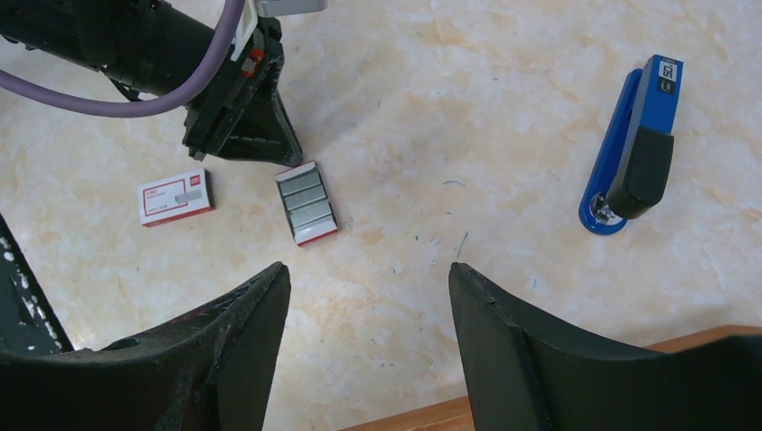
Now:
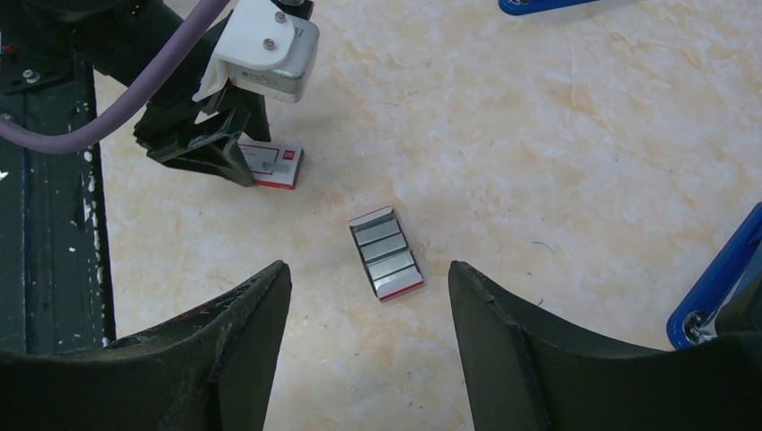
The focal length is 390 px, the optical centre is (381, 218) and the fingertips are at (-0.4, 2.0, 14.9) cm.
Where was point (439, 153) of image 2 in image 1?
[335, 131]
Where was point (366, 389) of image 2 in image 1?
[340, 367]
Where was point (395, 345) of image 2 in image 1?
[352, 320]
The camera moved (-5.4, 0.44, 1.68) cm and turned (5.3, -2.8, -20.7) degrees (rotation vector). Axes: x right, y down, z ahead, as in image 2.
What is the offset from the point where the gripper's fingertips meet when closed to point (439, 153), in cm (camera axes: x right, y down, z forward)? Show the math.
Match in image 1: (335, 131)
Lens distortion: small
Without the rotation = (335, 131) rotated by (-5.3, 2.8, 20.7) degrees = (381, 161)
Shift in x = 381 - 439 = -58 px
Pixels from centre = 381 - 381 = 0 px
Depth = (focal length · move right - pixels from centre · move ahead) / shift = (390 · (-5.4) - 0 · 1.68) / (-58) = (-2106 - 0) / (-58) = -2106 / (-58) = 36.3 cm
Right of the camera = (x - centre x) · depth / focal length = (439 - 381) · 36.3 / 390 = 5.4 cm
Down from the camera = (y - centre y) · depth / focal length = (153 - 218) · 36.3 / 390 = -6.0 cm
Offset = (right, down, depth) - fingertips = (5.4, -6.0, 36.3) - (-0.4, 2.0, 14.9) = (5.8, -8.0, 21.4) cm
Would the fingertips close on that exact spot? no
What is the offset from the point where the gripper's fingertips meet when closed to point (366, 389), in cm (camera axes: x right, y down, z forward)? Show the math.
Match in image 1: (340, 367)
Lens distortion: small
Without the rotation = (340, 367) rotated by (-5.3, 2.8, 20.7) degrees = (300, 386)
Shift in x = 300 - 366 = -66 px
Pixels from centre = 300 - 381 = -81 px
Depth = (focal length · move right - pixels from centre · move ahead) / shift = (390 · (-5.4) - (-81) · 1.68) / (-66) = (-2106 - (-136.08)) / (-66) = -1969.92 / (-66) = 29.8 cm
Right of the camera = (x - centre x) · depth / focal length = (366 - 381) · 29.8 / 390 = -1.1 cm
Down from the camera = (y - centre y) · depth / focal length = (389 - 218) · 29.8 / 390 = 13.1 cm
Offset = (right, down, depth) - fingertips = (-1.1, 13.1, 29.8) - (-0.4, 2.0, 14.9) = (-0.7, 11.1, 14.9) cm
Would the fingertips close on that exact spot? no
